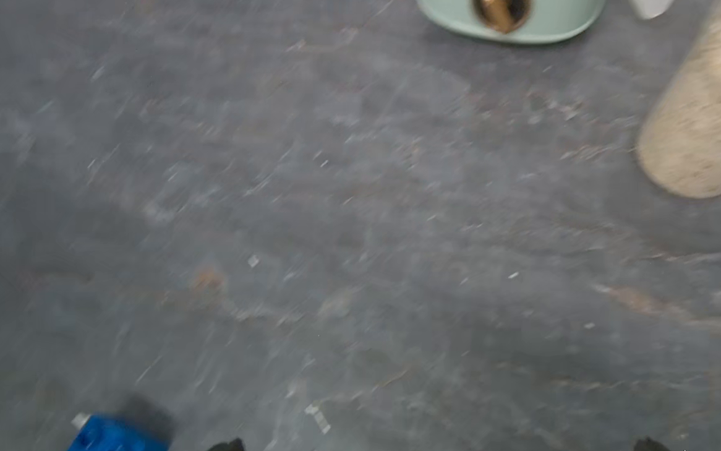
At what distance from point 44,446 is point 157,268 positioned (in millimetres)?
91

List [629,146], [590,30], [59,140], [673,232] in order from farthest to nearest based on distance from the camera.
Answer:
[59,140] → [590,30] → [629,146] → [673,232]

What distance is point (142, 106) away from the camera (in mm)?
331

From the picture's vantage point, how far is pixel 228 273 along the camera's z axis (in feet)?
0.851

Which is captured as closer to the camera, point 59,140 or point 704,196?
point 704,196

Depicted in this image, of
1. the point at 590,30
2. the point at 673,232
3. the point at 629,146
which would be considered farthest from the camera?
the point at 590,30

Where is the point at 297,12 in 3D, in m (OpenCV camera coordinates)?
(-0.046, -0.159, 0.349)

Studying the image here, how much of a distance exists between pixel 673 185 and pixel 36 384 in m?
0.365

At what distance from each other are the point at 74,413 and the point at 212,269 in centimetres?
8.9

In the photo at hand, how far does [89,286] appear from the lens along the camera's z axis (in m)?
0.273

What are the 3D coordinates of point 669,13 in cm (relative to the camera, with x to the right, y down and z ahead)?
(23.8, -15.3, 28.1)

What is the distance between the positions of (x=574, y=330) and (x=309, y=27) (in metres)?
0.282

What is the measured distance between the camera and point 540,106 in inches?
10.53

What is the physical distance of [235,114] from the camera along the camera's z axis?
1.027 feet

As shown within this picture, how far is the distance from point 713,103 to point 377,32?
0.233 meters

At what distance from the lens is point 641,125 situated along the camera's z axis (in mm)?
246

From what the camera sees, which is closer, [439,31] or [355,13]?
[439,31]

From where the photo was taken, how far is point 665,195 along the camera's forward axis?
0.223m

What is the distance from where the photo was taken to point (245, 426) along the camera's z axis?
0.220 m

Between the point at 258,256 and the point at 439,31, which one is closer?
the point at 258,256

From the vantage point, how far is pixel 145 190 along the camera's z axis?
0.297 meters

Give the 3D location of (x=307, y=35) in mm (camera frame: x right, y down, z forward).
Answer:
(-37, -137, 336)

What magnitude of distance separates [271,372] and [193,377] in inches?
1.60
